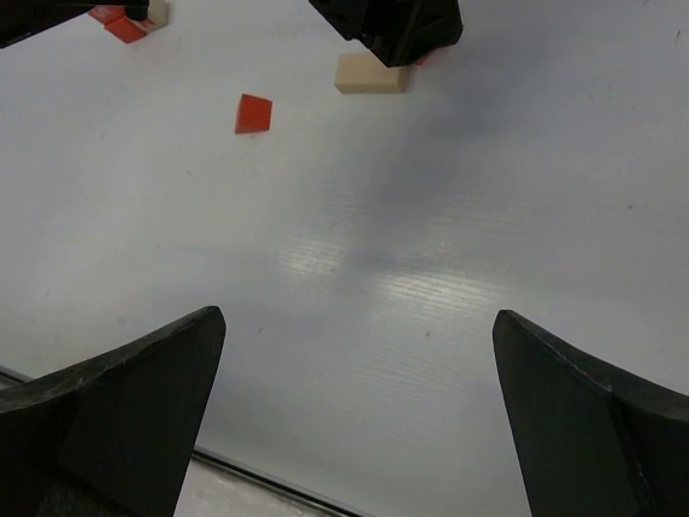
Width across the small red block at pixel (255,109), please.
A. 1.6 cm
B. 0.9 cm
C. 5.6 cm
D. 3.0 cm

D

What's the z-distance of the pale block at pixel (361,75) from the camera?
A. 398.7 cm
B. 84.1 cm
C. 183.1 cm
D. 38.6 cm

D

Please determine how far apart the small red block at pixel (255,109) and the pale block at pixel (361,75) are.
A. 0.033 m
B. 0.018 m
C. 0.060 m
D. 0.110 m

D

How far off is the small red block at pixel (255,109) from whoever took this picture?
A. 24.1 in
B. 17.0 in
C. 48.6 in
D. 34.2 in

B

